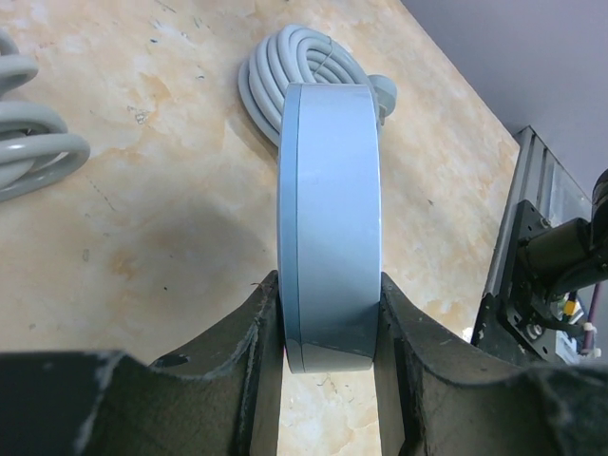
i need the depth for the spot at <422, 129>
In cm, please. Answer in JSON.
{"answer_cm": 41.5}
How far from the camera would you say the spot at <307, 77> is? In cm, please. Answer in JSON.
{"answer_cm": 27.3}
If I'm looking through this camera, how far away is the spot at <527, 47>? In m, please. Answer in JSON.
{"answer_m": 0.565}
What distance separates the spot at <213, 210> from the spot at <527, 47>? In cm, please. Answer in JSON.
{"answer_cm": 55.8}
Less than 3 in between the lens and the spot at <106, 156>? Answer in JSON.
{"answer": false}
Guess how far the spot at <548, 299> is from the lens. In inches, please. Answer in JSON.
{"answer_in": 14.8}
